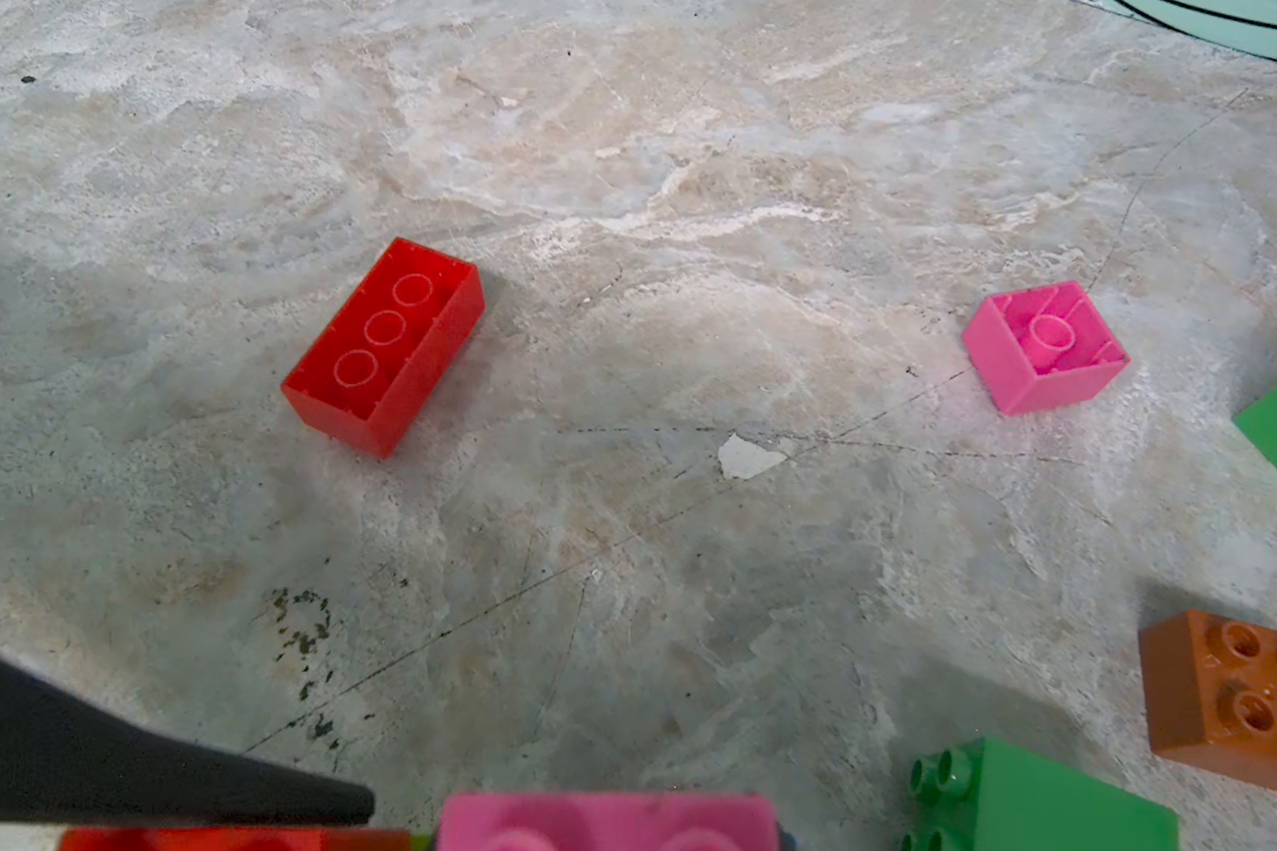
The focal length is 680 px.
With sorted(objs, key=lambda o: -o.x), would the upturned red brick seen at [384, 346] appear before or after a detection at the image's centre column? after
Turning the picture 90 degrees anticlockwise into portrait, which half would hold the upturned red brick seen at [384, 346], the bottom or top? bottom
